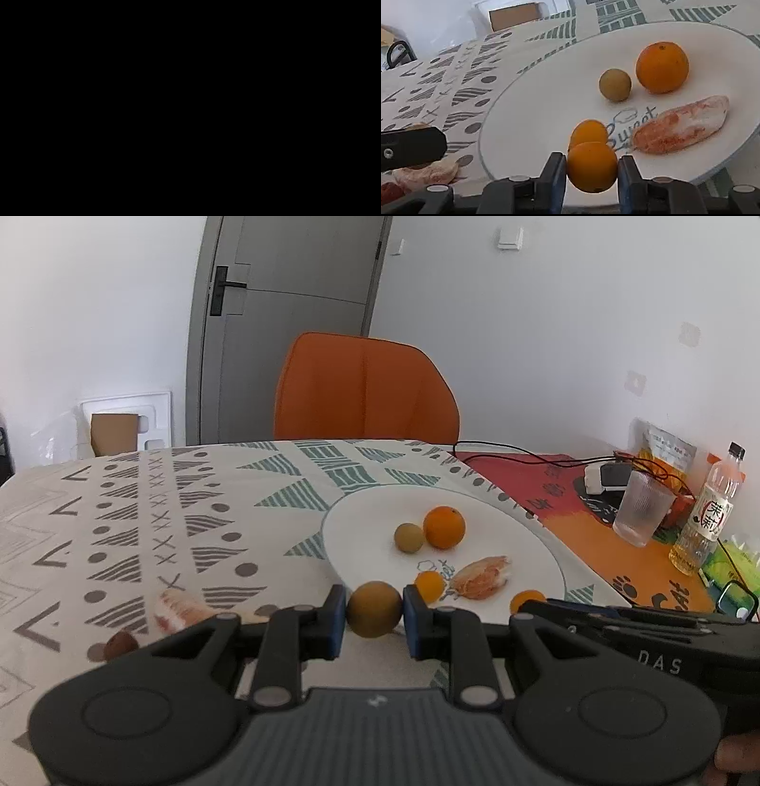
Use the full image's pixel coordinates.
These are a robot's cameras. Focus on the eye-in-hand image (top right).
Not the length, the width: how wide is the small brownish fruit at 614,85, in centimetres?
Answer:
2.6 centimetres
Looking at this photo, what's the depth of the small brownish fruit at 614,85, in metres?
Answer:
0.298 metres
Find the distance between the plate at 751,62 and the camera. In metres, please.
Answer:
0.243 metres
